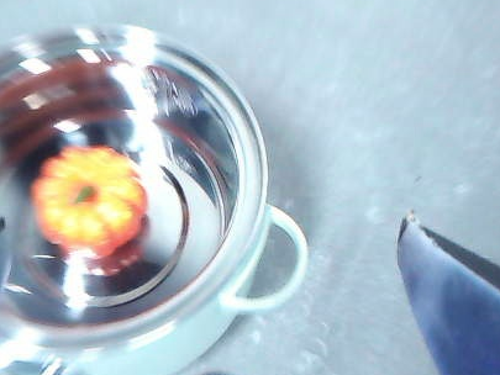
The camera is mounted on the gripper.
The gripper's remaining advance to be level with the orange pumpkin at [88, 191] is 22cm.
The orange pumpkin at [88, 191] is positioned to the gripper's left.
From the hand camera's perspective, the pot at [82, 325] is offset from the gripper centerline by 15cm down.
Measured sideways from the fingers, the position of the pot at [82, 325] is 7cm to the left.
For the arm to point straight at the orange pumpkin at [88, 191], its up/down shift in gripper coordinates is 11cm down.
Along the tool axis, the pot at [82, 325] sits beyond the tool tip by 14cm.
